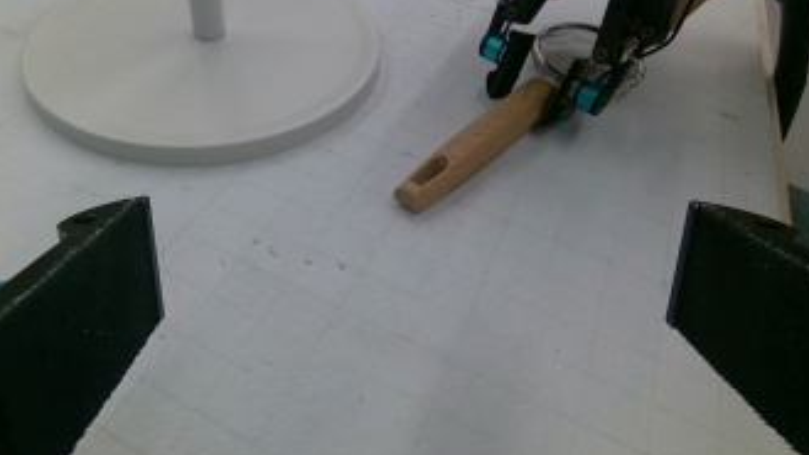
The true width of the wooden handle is 21mm.
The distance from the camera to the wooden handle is 270mm.
